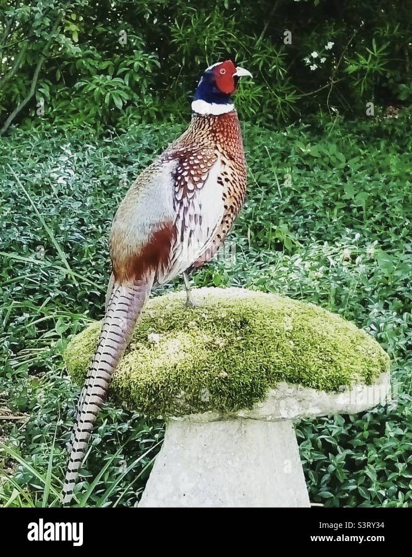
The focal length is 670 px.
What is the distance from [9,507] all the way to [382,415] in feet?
3.27

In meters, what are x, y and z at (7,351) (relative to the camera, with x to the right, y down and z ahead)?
(-0.57, 0.21, 1.92)

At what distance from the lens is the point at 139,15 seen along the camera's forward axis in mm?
2141

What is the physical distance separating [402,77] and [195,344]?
1329mm

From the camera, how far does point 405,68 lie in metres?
2.31

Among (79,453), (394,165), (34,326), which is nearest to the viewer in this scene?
(79,453)

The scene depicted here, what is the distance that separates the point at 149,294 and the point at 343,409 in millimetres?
548

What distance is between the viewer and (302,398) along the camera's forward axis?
1405mm

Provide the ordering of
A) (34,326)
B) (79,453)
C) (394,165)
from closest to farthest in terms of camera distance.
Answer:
(79,453), (34,326), (394,165)

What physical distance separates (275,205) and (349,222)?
261mm

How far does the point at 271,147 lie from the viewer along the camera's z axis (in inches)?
88.4

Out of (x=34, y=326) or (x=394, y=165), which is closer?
(x=34, y=326)

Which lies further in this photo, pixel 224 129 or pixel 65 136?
pixel 65 136

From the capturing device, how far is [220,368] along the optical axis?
1.45m

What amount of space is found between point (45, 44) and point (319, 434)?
1455 millimetres

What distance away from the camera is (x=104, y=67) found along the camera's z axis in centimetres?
216

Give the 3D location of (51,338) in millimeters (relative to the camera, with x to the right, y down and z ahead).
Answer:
(-450, 176, 1957)

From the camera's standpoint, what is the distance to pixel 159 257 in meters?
1.66

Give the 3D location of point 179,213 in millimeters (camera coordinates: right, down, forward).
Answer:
(-64, -160, 1662)

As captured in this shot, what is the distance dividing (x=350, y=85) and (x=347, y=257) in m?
0.58

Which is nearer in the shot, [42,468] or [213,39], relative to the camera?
[42,468]

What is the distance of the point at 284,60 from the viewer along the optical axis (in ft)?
7.20

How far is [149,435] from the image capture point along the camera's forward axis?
183 centimetres
